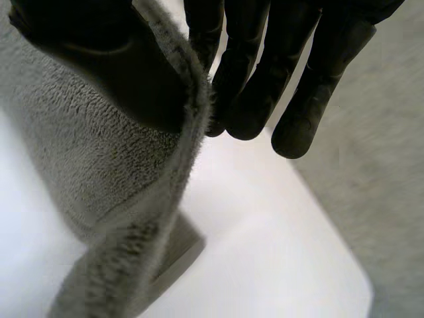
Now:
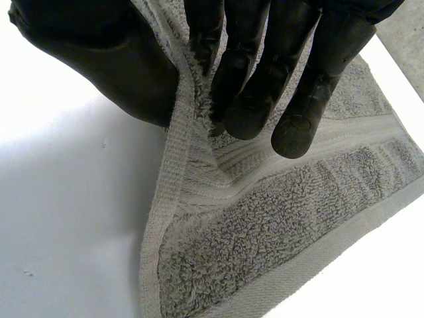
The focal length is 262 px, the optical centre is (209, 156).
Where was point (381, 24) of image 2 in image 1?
hidden
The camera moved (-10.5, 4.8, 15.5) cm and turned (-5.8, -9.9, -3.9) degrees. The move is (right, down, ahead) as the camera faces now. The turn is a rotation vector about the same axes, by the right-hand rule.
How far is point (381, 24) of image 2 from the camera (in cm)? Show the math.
Same point in image 1: hidden, so can't triangulate
Depth ≈ 56.3 cm
